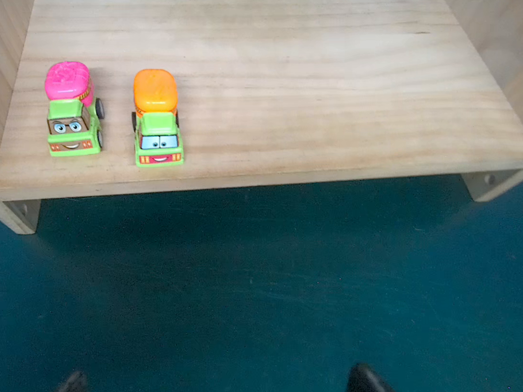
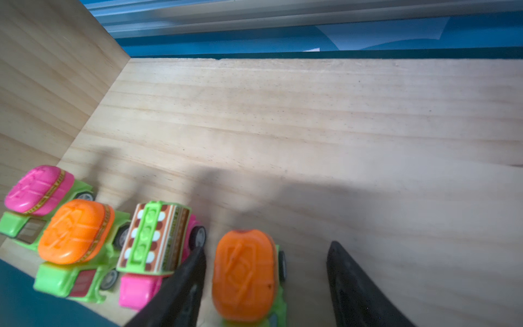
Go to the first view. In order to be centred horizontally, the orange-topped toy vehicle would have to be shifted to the right.
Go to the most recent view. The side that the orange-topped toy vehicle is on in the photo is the left.
